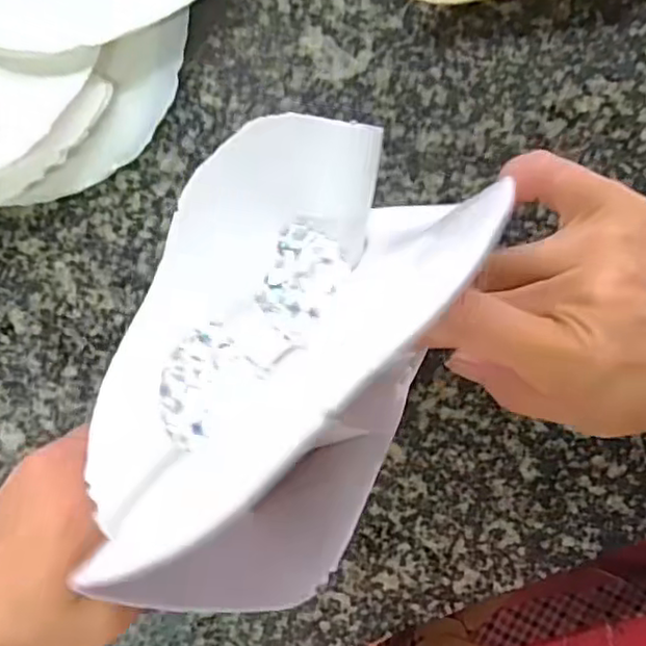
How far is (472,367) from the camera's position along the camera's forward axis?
217 millimetres

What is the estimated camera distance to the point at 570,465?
244 mm

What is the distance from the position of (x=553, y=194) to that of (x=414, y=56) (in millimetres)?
81

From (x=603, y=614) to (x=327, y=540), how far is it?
0.20 meters

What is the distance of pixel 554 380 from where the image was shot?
18.7cm

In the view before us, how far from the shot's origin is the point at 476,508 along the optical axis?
24.7 centimetres

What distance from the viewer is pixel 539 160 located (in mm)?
201

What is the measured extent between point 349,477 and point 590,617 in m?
0.19

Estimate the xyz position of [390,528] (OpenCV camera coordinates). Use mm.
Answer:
(28, 81, 251)

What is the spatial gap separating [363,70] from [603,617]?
27.8 cm

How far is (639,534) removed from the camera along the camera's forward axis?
0.24 m

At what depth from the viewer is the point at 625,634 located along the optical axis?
12.03 inches

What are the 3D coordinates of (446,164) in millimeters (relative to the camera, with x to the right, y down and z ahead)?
(48, -58, 244)

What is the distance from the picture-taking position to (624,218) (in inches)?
7.62

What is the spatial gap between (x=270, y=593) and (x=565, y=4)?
0.23 metres

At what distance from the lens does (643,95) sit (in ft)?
0.78

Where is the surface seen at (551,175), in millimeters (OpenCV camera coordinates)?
(72, -45, 201)

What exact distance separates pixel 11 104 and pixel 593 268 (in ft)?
0.66
